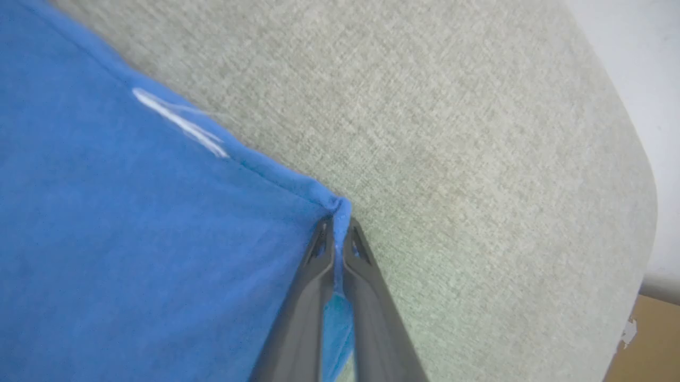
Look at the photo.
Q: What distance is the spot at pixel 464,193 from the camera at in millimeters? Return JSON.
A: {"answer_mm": 113}
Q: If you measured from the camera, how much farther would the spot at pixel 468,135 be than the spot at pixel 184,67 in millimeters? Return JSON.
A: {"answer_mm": 38}
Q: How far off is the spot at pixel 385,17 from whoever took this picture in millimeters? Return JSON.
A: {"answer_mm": 97}
